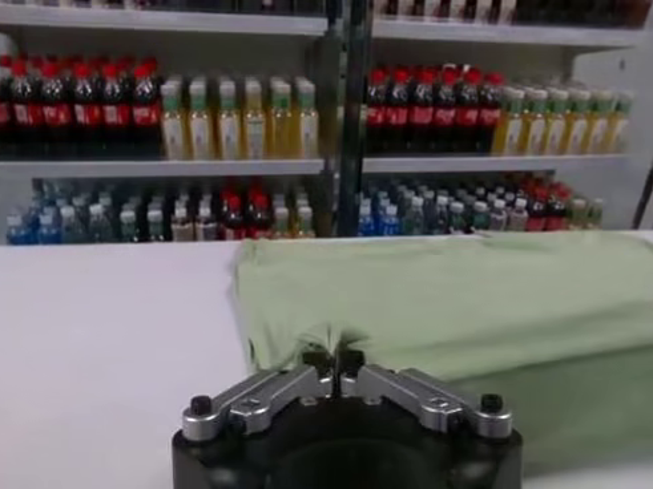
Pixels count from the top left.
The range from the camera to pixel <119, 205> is 51 in.
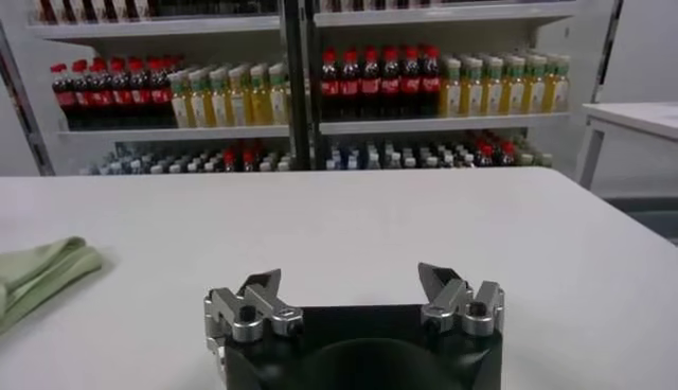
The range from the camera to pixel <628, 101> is 69 in.
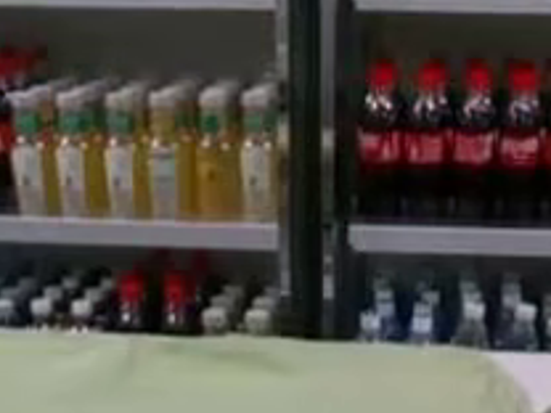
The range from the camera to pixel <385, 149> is 53 in.
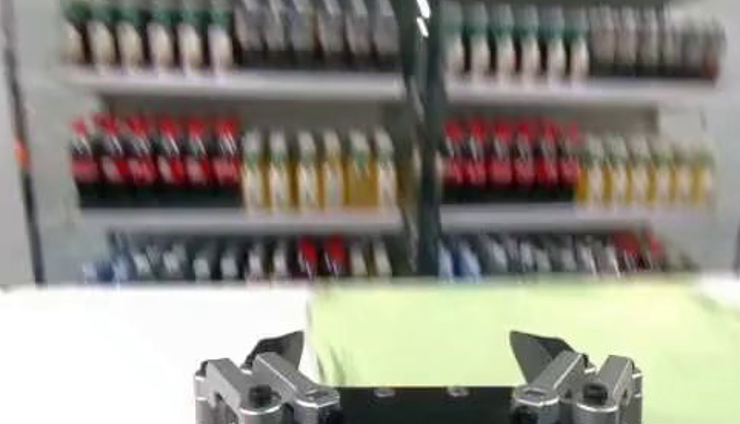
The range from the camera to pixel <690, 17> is 58 in.
